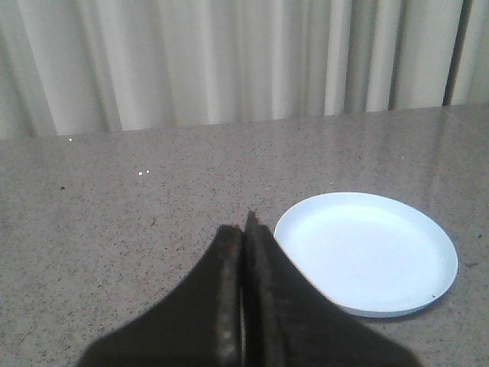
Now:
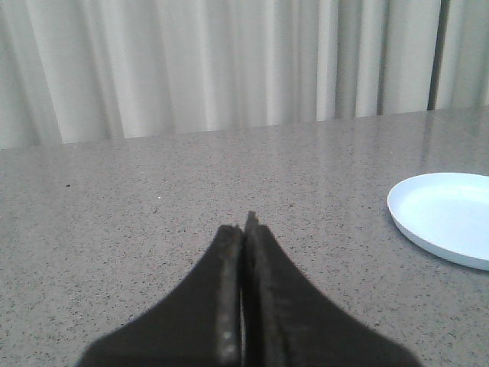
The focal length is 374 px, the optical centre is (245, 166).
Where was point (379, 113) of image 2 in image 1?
[390, 108]
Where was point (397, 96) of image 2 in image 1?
[411, 91]
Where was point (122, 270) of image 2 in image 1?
[117, 297]
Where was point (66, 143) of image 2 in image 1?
[60, 135]
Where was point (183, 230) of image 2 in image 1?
[183, 249]
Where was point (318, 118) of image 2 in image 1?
[327, 113]
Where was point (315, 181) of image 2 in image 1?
[322, 192]
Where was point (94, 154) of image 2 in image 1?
[90, 150]
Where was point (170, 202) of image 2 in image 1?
[169, 212]
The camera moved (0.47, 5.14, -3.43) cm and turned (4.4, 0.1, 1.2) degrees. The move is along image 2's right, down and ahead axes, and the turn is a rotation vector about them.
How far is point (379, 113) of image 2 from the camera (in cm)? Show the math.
Same point in image 1: (390, 108)
Lens distortion: small
Corrected for the turn = (390, 108) rotated by (-4.4, -0.1, -1.2) degrees = (387, 134)
Disparity in y = 134 - 113 = 21 px
Pixels from centre = 134 - 166 = -32 px
Depth = (focal length * move down - pixels from centre * move ahead) / disparity = (374 * 5.14 - (-32) * (-3.43)) / 21 = (1922.36 - 109.76) / 21 = 1812.6 / 21 = 86.3 cm
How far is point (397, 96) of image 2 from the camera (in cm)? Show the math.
Same point in image 1: (411, 91)
Lens distortion: small
Corrected for the turn = (411, 91) rotated by (-4.4, -0.1, -1.2) degrees = (407, 117)
Disparity in y = 117 - 96 = 21 px
Pixels from centre = 117 - 166 = -49 px
Depth = (focal length * move down - pixels from centre * move ahead) / disparity = (374 * 5.14 - (-49) * (-3.43)) / 21 = (1922.36 - 168.07) / 21 = 1754.29 / 21 = 83.5 cm
